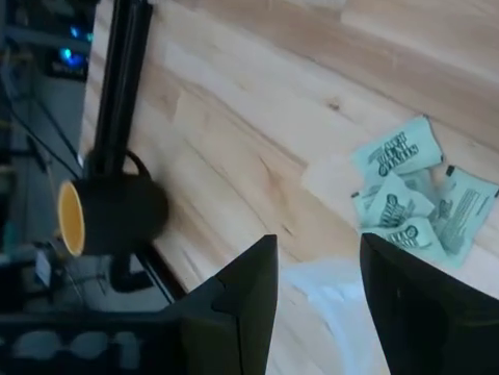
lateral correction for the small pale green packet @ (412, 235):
right
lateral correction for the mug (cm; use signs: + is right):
-21.6
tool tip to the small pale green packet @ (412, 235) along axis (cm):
10.3
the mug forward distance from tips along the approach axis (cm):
25.8
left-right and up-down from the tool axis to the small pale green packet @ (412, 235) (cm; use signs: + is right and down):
[6.9, 4.8]
